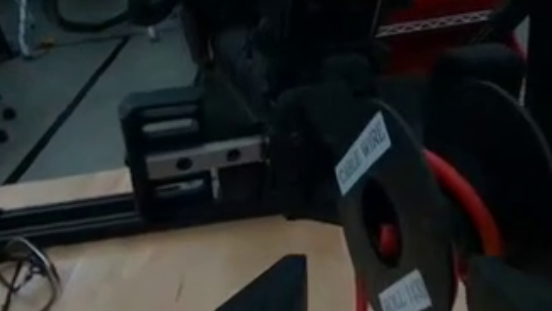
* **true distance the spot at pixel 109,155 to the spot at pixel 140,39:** 207.1 cm
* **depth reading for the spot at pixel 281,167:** 22.4 cm
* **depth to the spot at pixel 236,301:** 8.3 cm
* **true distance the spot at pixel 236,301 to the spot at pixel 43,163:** 290.8 cm
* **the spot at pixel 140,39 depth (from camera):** 457.6 cm
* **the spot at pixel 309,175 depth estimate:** 21.9 cm
